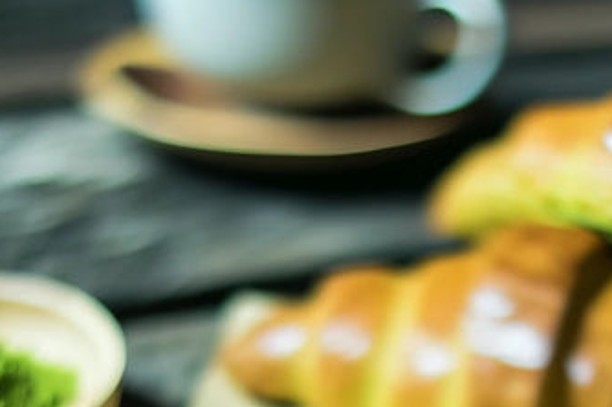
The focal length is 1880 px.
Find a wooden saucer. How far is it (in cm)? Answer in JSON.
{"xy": [231, 121], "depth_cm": 57.2}
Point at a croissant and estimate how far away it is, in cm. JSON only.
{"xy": [563, 374], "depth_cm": 44.7}
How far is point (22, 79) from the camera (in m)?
0.644
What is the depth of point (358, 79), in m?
0.565
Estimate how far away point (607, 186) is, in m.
0.443
